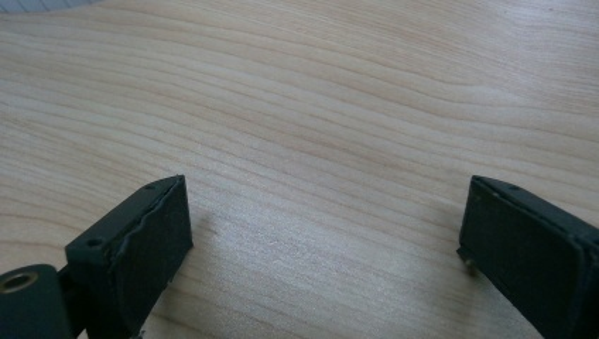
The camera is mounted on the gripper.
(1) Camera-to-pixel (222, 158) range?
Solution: 0.110 meters
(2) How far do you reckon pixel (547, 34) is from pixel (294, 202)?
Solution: 0.144 meters
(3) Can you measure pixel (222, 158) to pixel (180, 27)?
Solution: 0.076 meters
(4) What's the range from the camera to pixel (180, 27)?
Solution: 0.142 meters
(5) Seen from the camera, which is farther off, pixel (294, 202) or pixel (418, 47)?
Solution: pixel (418, 47)
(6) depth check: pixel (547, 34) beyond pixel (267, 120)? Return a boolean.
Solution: true
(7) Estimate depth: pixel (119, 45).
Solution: 0.137 meters
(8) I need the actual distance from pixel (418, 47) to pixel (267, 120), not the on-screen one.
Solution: 0.078 meters
